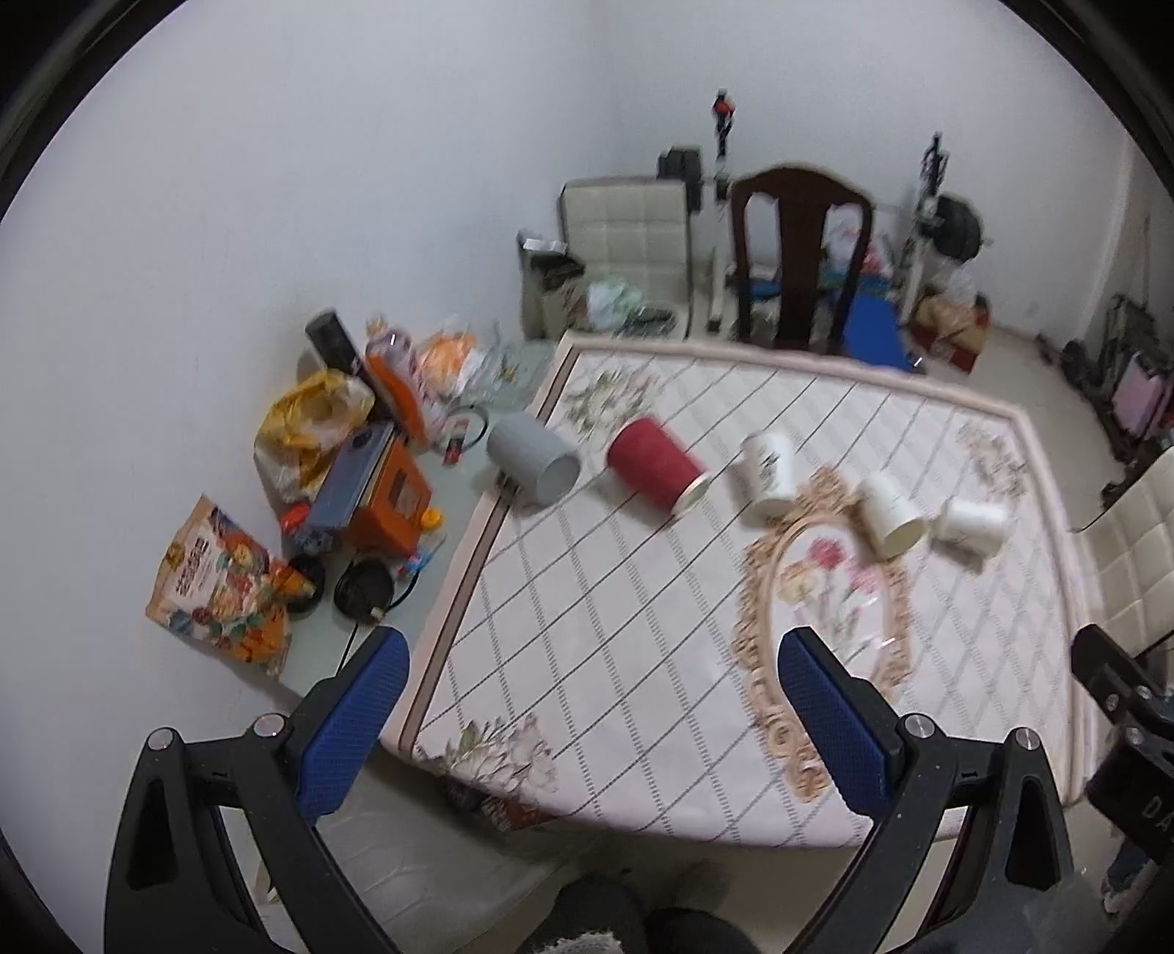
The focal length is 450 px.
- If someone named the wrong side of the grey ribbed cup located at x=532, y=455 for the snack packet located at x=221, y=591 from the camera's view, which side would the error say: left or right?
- right
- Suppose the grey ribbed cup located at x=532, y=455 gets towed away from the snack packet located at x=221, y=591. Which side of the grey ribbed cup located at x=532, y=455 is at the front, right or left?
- right
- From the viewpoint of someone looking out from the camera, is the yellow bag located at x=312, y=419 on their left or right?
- left
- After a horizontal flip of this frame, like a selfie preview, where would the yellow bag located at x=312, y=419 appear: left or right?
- right
